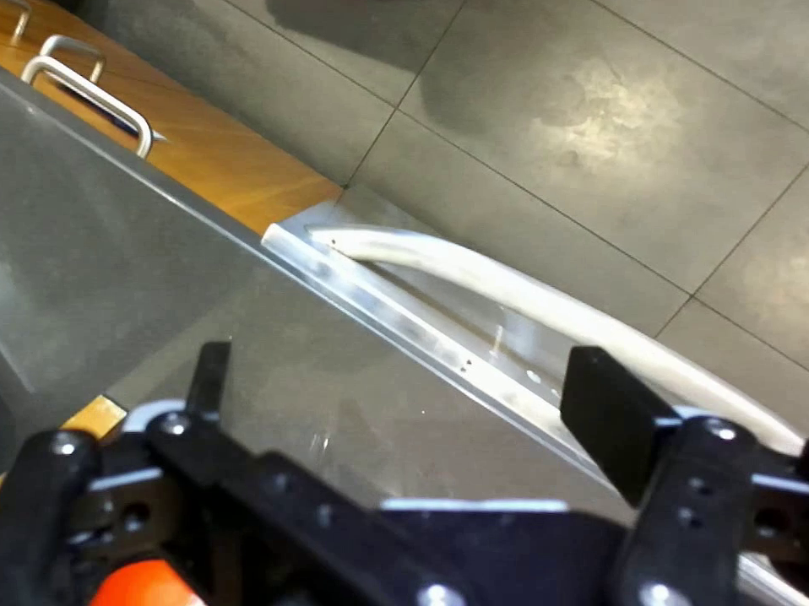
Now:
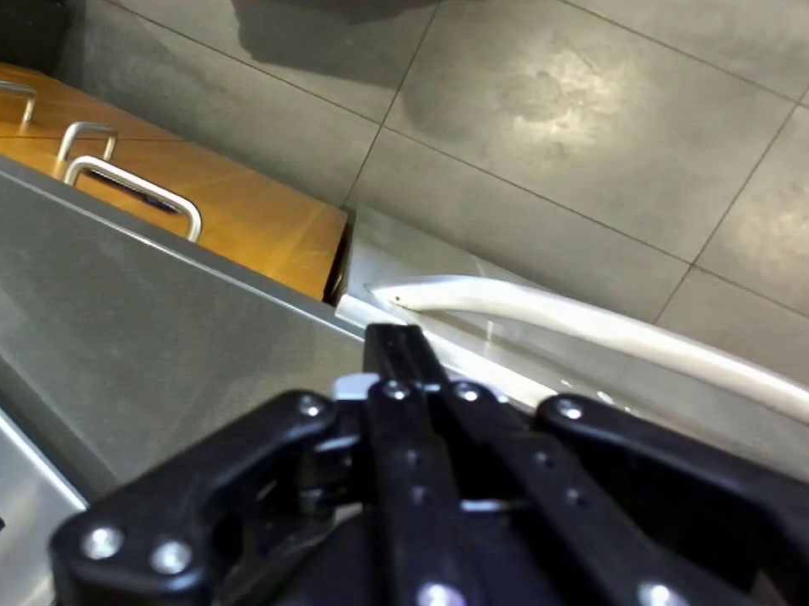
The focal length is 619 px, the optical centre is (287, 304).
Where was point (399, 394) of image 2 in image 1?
on the gripper
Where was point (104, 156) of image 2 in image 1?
[87, 78]
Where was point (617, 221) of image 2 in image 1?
[622, 240]
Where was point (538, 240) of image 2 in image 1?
[538, 248]
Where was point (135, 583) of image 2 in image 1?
on the gripper
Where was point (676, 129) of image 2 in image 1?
[697, 154]
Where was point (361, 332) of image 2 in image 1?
[273, 256]
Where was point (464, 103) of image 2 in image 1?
[484, 97]
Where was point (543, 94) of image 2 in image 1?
[565, 98]
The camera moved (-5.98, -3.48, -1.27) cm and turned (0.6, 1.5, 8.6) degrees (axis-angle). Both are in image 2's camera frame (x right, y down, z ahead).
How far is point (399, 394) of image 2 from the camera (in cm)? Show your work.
In image 1: it moves with the camera, so can't triangulate
Depth by eye ≈ 12.6 cm
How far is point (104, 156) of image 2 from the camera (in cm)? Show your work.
In image 1: (87, 78)
Lens distortion: small
Without the rotation = (87, 78) rotated by (-0.6, -1.5, -8.6) degrees = (38, 117)
Disparity in x = 38 − 104 = -66 px
Pixels from centre = 38 − 287 = -249 px
Depth = (focal length × move right − pixels from centre × move ahead) / disparity = (619 × (-5.98) − (-249) × (-1.27)) / (-66) = (-3701.62 − 316.23) / (-66) = -4017.85 / (-66) = 60.9 cm
